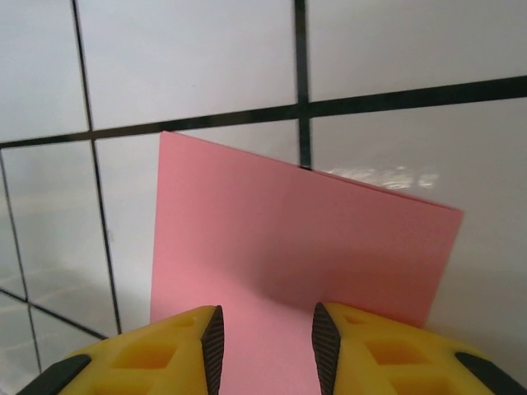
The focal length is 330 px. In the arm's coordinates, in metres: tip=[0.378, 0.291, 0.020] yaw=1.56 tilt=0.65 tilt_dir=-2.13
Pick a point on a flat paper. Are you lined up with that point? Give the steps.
Flat paper: at (287, 230)
Where the gripper would land if lowered straight down: (284, 309)
Error right in the picture ≈ 0.002 m
Error up in the picture ≈ 0.025 m
Picture right, in the arm's axes = (cos(yaw), sin(yaw)) = (cos(1.56), sin(1.56)) = (0.011, 1.000)
Picture up, in the arm's axes = (-sin(yaw), cos(yaw)) = (-1.000, 0.011)
Move = error right × picture right + error up × picture up = 0.002 × (0.011, 1.000) + 0.025 × (-1.000, 0.011) = (-0.025, 0.002) m
Goal = tip + move = (0.378, 0.291) + (-0.025, 0.002) = (0.353, 0.293) m
Length of the move = √((-0.025)² + 0.002²) = 0.025 m
Lined up (within 0.02 m)? 0.025 ≥ 0.02, so no
